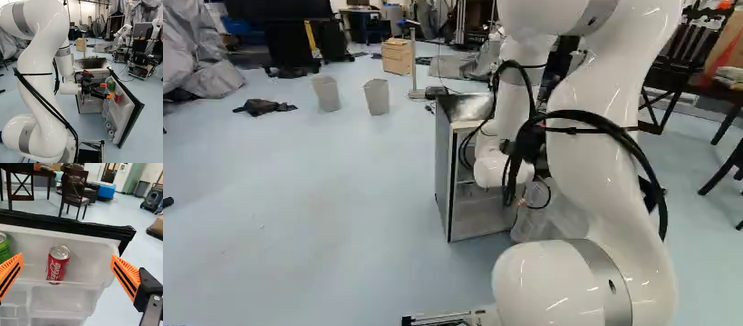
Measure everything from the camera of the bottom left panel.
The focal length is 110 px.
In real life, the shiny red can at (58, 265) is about 0.093 meters long.
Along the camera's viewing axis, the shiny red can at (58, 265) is 0.270 meters out.
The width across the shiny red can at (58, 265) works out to 0.047 meters.
